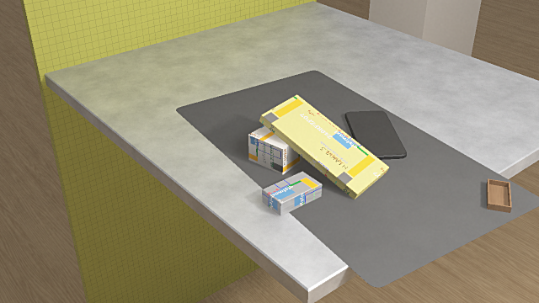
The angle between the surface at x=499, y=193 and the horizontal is 0 degrees.
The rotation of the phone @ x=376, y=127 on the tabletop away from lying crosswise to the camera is 85 degrees.
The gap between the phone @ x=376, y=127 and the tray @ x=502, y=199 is 134 millimeters.
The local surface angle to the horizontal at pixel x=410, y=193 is 0 degrees.
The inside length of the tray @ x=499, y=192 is 62 millimeters.
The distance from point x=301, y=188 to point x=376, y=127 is 253 millimeters.
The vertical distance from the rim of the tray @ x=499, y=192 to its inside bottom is 8 millimeters.
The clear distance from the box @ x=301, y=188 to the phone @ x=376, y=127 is 123 millimeters.
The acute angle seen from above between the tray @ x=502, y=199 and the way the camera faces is 17 degrees.
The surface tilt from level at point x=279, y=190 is 0 degrees.
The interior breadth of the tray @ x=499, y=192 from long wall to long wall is 28 millimeters.
